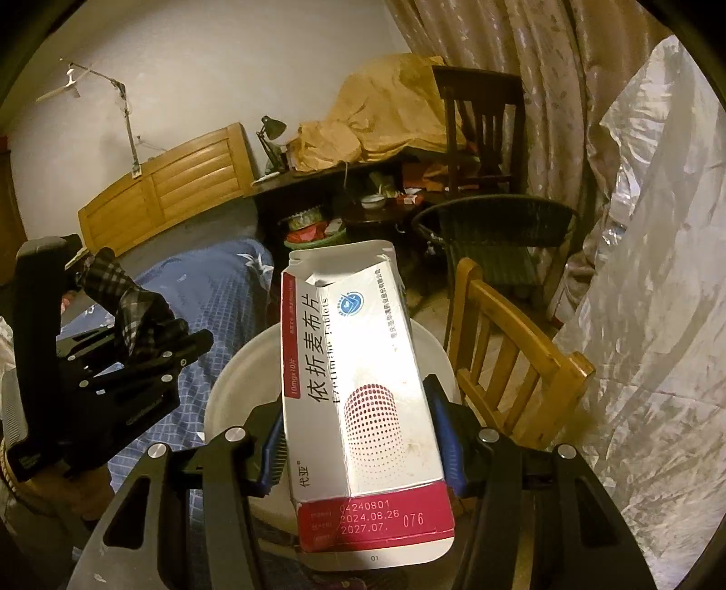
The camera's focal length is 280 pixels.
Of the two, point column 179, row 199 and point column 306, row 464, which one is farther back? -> point column 179, row 199
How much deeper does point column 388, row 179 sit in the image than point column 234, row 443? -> 1207 mm
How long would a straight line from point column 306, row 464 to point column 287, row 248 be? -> 1323 mm
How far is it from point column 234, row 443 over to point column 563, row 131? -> 1057 mm
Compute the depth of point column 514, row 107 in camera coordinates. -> 767 mm
